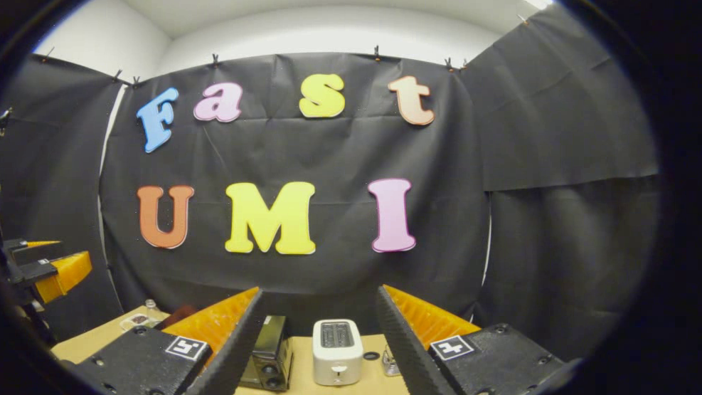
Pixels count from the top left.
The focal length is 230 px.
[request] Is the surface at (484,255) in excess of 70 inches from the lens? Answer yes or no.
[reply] No.
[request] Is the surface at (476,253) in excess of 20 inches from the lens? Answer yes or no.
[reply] Yes.
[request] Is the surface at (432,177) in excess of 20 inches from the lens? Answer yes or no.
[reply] Yes.
